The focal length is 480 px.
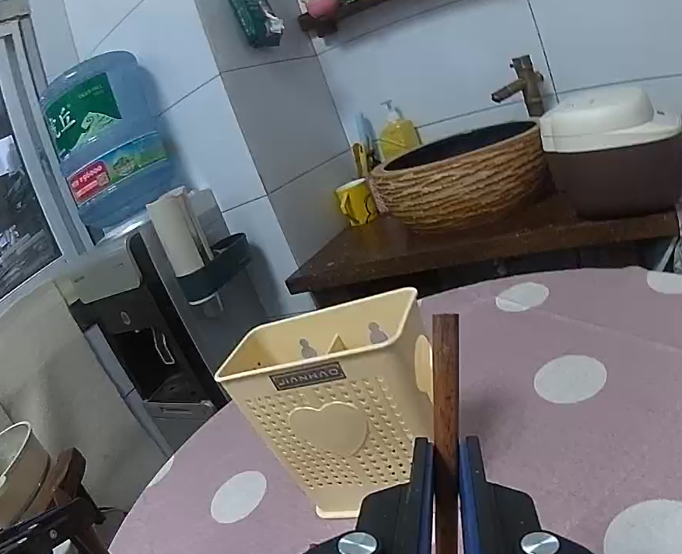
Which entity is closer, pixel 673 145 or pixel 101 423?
pixel 673 145

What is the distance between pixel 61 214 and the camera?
3.695 ft

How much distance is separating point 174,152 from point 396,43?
0.616 metres

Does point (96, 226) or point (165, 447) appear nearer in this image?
point (96, 226)

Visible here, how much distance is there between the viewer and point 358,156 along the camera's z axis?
1282 millimetres

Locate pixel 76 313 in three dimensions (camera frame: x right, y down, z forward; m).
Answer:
(-0.688, 0.072, 1.095)

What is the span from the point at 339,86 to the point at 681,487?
1257 mm

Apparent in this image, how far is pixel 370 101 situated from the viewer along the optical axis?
4.092 ft

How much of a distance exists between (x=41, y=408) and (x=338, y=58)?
1165 mm

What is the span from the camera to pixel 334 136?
1.281 metres

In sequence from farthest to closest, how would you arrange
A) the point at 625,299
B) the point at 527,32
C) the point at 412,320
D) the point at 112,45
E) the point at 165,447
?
the point at 165,447 > the point at 112,45 > the point at 527,32 > the point at 625,299 > the point at 412,320

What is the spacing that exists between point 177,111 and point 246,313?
519mm

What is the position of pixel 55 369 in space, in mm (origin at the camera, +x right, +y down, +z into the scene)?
(-721, 197, 1019)

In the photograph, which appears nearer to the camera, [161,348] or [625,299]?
[625,299]

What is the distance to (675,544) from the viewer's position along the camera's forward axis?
198 millimetres

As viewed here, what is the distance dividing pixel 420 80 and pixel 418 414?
3.505 feet

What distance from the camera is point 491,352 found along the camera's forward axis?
48.2cm

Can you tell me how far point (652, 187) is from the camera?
0.596 meters

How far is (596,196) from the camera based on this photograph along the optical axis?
65.0 centimetres

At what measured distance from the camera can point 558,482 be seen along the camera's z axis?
0.955 ft

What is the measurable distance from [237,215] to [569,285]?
2.608 feet

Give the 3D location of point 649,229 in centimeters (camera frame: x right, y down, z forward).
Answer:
(47.0, -8.7, 62.8)

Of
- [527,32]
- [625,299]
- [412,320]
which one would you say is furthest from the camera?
[527,32]
